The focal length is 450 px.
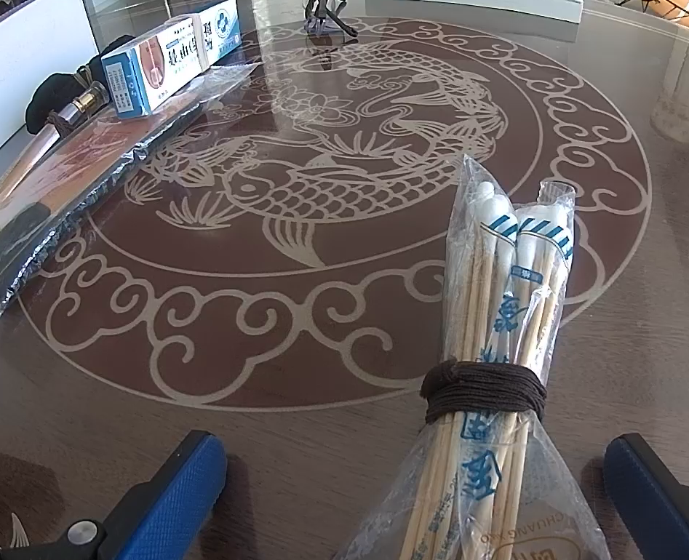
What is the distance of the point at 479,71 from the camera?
0.833 feet

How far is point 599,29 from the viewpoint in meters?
0.321

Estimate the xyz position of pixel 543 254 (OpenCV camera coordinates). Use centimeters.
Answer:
(5.0, -0.7, 10.6)

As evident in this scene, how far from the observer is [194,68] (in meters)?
0.269

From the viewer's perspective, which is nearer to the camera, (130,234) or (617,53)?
(130,234)

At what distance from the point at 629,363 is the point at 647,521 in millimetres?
62

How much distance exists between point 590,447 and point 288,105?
0.227 meters

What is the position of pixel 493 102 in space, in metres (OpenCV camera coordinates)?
(0.080, -0.101, 0.227)

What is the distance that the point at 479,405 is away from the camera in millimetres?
88

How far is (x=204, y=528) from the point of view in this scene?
0.350 ft

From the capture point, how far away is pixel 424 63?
26.6 centimetres

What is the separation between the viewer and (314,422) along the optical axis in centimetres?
12.4

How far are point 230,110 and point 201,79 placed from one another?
46 millimetres

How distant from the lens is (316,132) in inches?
8.68

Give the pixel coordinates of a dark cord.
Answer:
[483,390]

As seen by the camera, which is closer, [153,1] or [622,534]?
[622,534]

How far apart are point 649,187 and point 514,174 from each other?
2.71 inches

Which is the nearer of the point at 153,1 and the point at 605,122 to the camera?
the point at 605,122
